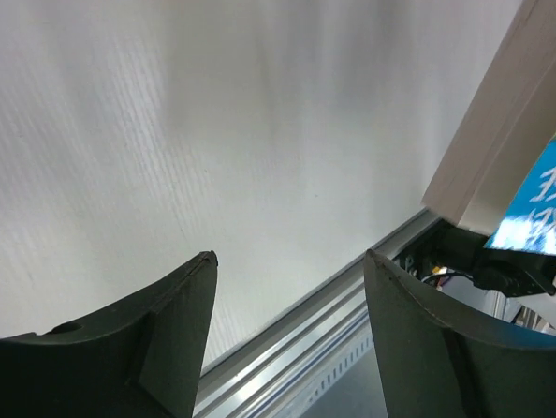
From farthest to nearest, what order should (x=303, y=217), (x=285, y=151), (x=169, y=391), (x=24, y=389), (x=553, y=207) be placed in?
1. (x=303, y=217)
2. (x=285, y=151)
3. (x=553, y=207)
4. (x=169, y=391)
5. (x=24, y=389)

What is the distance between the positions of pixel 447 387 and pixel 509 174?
13.6 cm

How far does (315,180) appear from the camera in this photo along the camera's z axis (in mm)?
337

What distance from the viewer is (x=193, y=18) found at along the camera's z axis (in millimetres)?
226

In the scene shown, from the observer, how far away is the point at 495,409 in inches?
2.21

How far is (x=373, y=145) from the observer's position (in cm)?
38.3

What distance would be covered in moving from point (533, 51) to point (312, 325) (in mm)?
320

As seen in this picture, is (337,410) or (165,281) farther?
(337,410)

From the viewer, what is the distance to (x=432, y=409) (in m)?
0.075

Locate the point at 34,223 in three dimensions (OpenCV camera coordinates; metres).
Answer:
(-0.132, 0.008, 0.198)

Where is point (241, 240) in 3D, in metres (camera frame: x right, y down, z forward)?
(-0.029, 0.026, 0.298)

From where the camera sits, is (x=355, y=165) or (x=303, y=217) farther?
(x=355, y=165)

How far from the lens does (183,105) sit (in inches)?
9.30

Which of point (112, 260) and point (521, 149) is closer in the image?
point (521, 149)

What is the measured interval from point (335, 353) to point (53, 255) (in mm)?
338

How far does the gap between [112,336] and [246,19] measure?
237 millimetres

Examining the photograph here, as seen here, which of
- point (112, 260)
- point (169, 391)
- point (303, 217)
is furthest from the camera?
point (303, 217)

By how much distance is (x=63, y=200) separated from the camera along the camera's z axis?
204 mm

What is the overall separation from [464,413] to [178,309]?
2.85 inches

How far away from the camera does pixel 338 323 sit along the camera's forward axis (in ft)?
1.407

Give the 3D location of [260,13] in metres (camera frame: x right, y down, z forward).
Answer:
(-0.012, -0.136, 0.255)

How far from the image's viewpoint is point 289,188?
0.318 metres

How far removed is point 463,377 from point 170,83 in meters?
0.220
